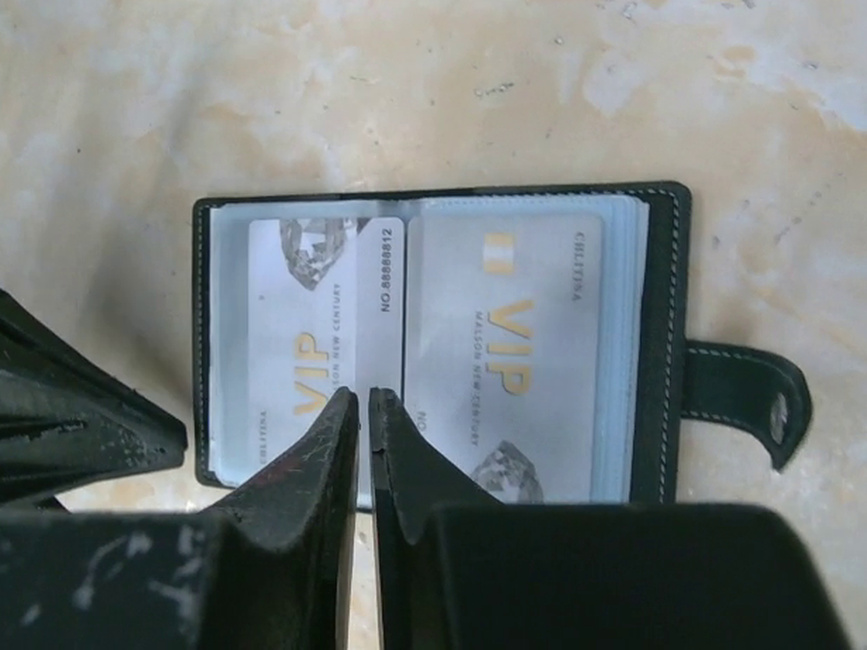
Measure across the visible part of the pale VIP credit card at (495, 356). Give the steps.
True size ≈ 5.3 cm
Endpoints: (406, 354), (595, 359)
Size in the image = √((595 - 406)² + (359 - 354)²) = 189 px
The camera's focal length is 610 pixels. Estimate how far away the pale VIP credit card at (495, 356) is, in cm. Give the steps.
Depth = focal length · true size / size in the image = 610 · 5.3 / 189 = 17.1 cm
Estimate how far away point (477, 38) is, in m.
0.180
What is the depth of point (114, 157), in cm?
23.8
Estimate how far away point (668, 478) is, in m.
0.159
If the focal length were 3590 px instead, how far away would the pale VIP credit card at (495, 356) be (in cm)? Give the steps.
Depth = focal length · true size / size in the image = 3590 · 5.3 / 189 = 100.7 cm
